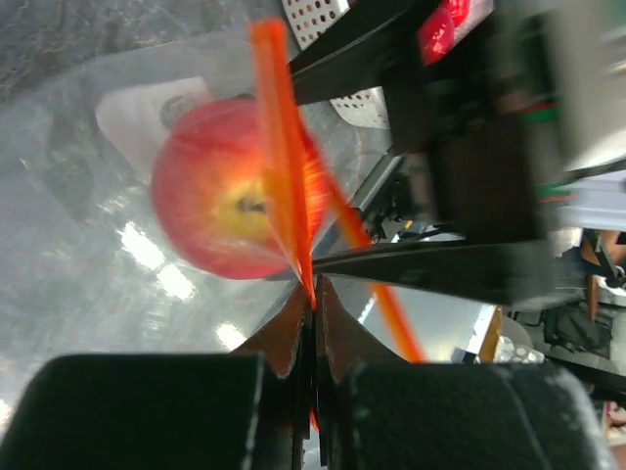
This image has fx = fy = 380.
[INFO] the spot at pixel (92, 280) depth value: 266 mm
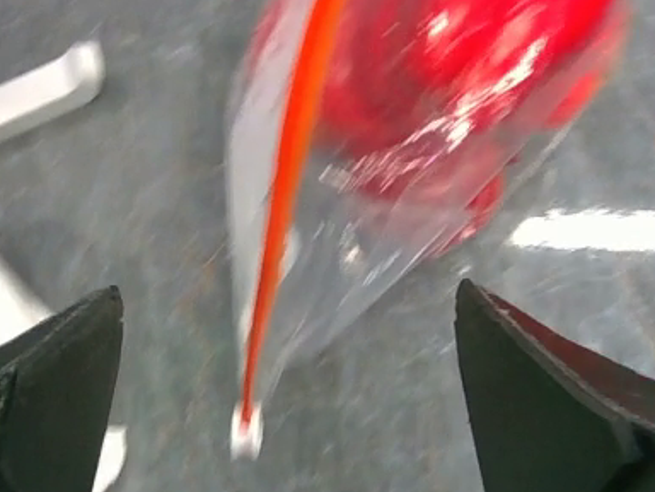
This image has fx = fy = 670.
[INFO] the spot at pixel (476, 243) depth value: 382 mm
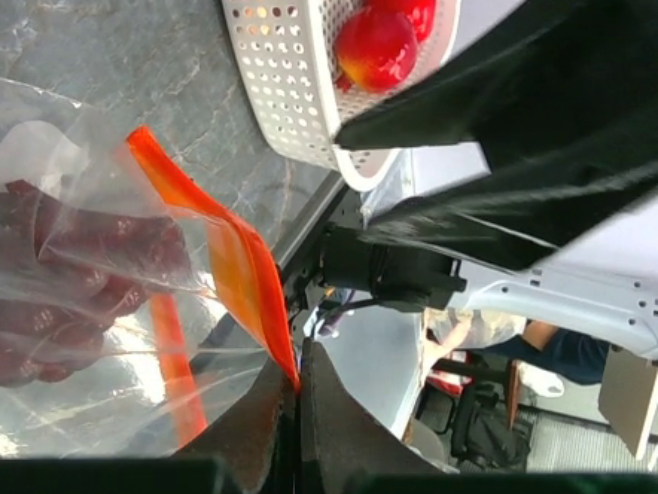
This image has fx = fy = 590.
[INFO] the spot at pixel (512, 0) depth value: 684 mm
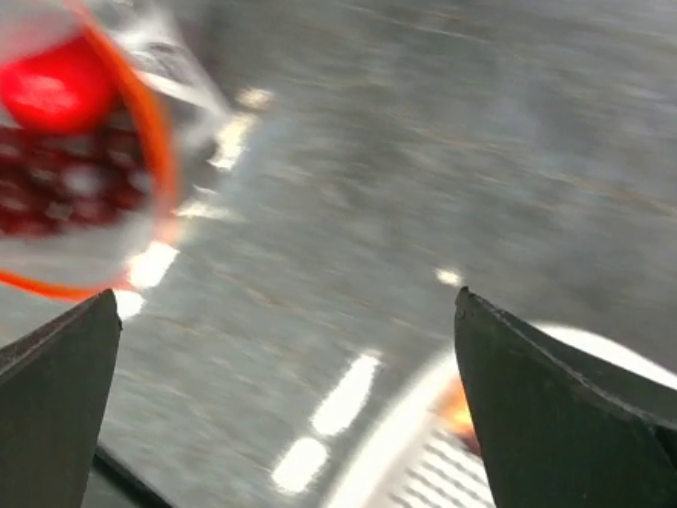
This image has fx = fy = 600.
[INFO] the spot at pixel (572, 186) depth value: 366 mm
